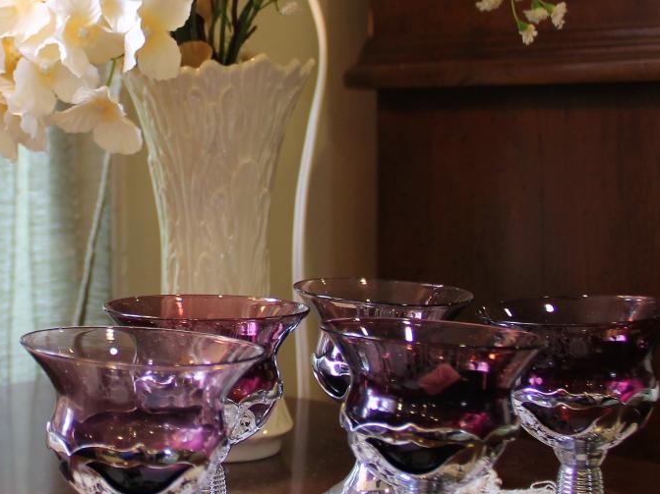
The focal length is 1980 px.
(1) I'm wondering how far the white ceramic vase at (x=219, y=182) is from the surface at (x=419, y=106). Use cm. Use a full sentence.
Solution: From the surface at (x=419, y=106) to the white ceramic vase at (x=219, y=182) it is 46 centimetres.
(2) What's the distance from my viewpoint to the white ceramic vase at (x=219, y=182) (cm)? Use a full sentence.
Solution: The white ceramic vase at (x=219, y=182) has a depth from the camera of 99 centimetres.
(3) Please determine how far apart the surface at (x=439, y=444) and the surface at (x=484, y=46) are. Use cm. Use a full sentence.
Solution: The surface at (x=439, y=444) and the surface at (x=484, y=46) sit about 66 centimetres from each other.
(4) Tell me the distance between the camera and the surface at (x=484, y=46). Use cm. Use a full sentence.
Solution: The camera is separated from the surface at (x=484, y=46) by 134 centimetres.
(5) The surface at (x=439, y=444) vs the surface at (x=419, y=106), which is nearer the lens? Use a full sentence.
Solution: From the camera's viewpoint, the closer of the surface at (x=439, y=444) and the surface at (x=419, y=106) is the surface at (x=439, y=444).
